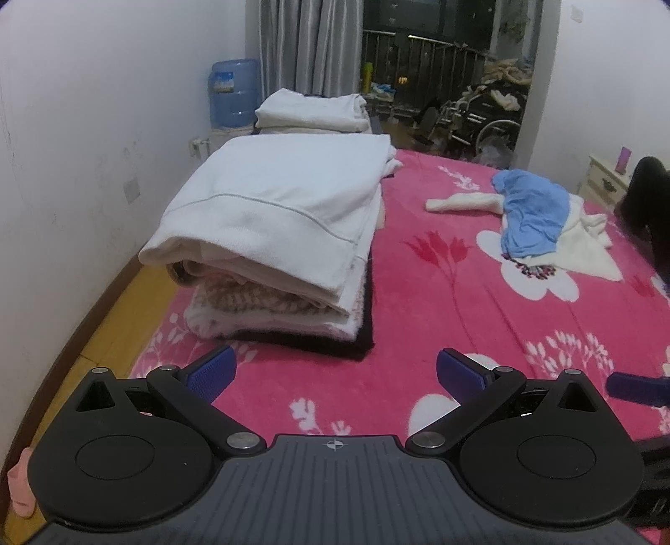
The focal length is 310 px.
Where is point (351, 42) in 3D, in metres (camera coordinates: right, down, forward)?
(0.069, -1.139, 1.219)

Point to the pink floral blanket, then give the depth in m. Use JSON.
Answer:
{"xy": [419, 319], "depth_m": 0.381}

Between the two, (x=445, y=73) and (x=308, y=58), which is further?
(x=445, y=73)

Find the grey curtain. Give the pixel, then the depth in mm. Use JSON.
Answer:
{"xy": [310, 46], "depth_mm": 1229}

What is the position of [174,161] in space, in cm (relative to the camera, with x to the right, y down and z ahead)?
(-72.0, -51.3, 119.7)

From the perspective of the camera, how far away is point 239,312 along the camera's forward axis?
1.063 feet

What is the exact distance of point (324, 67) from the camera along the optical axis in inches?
51.14

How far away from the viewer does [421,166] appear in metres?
0.775

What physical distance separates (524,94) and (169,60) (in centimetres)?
197.7

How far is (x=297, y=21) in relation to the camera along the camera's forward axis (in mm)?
1162

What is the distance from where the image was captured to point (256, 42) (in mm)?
1265

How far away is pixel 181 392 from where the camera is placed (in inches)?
3.05

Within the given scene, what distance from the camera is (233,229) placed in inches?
9.73

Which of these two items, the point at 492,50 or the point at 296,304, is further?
the point at 492,50

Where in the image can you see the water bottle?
(235, 92)

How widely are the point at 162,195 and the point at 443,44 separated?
8.996ft

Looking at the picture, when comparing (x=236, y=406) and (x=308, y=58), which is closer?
(x=236, y=406)

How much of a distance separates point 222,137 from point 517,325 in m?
1.514

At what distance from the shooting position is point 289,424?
26.8 centimetres

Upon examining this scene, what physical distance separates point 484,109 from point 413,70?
1109 millimetres
